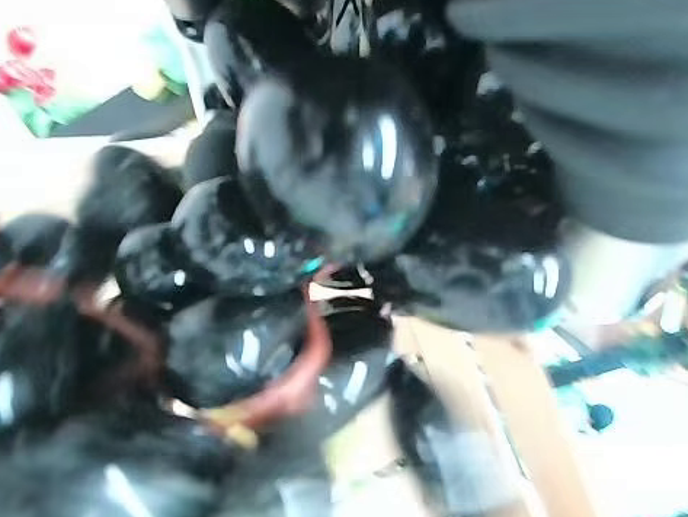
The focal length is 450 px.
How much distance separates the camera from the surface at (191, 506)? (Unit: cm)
6.5 centimeters
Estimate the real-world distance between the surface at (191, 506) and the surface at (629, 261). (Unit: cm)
7.3 centimeters
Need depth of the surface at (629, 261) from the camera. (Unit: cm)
6.7 centimeters
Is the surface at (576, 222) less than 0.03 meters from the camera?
No
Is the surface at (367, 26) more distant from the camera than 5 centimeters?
Yes
